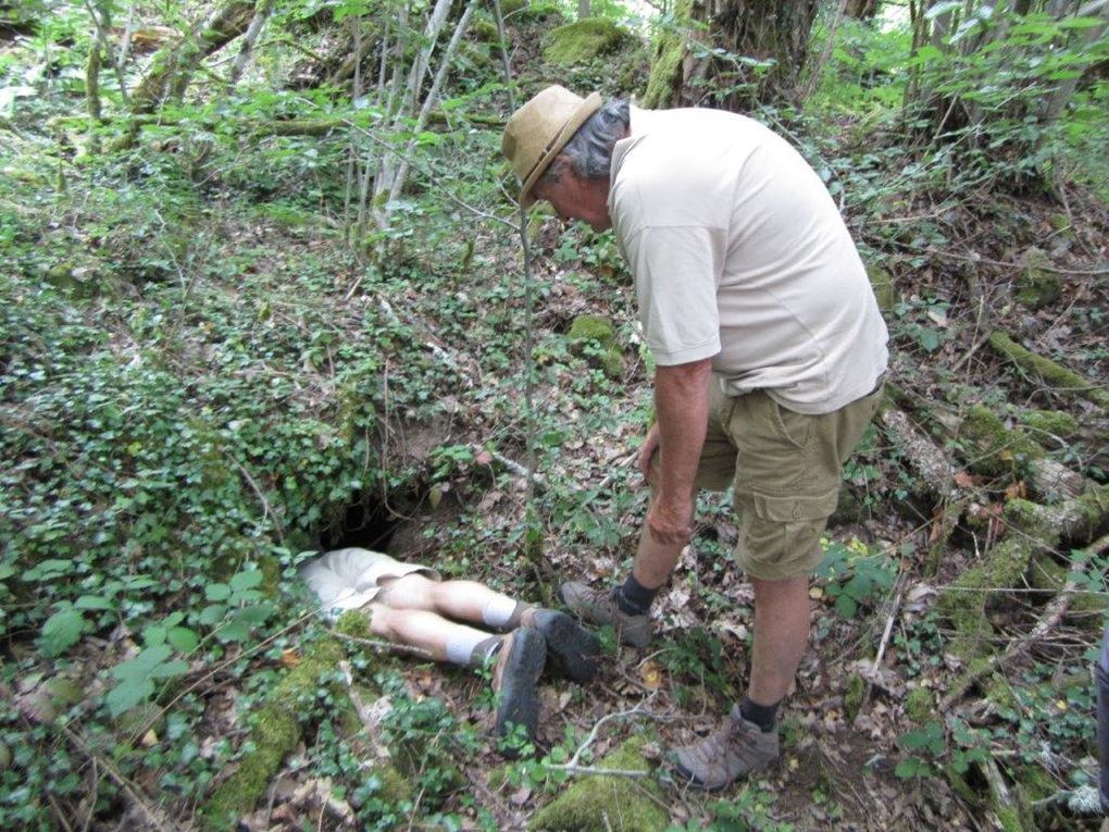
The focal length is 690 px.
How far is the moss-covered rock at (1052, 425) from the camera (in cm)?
399.4
